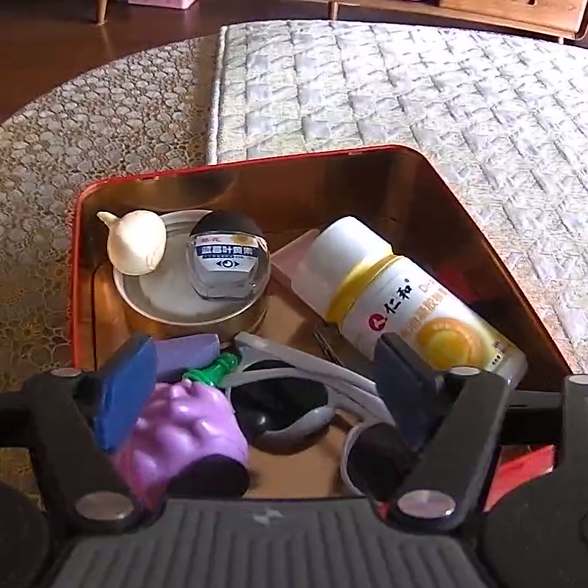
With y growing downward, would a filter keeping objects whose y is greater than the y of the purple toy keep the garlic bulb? No
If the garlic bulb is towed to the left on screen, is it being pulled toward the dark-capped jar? No
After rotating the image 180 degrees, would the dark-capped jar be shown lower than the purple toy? Yes
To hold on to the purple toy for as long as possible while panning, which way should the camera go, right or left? Left
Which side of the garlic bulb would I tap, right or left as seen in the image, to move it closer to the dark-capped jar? Left
